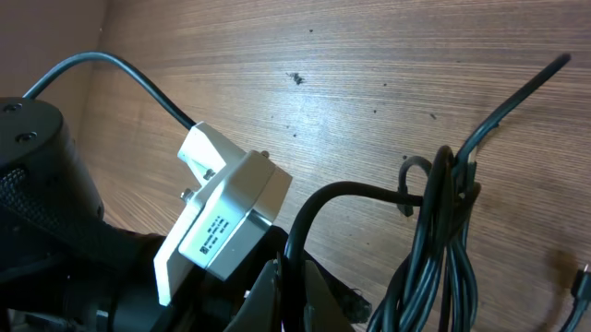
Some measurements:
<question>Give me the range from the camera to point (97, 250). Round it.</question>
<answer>15 centimetres</answer>
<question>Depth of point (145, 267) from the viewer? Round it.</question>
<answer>15 centimetres</answer>
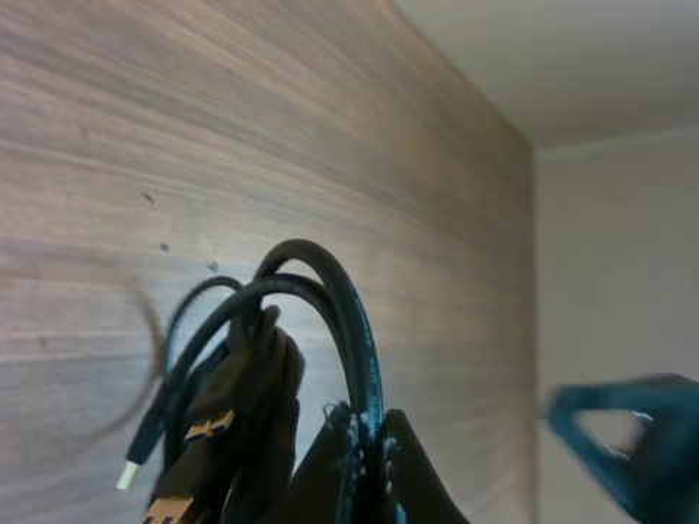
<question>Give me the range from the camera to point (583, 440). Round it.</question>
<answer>19 centimetres</answer>
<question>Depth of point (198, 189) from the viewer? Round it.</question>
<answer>33 centimetres</answer>
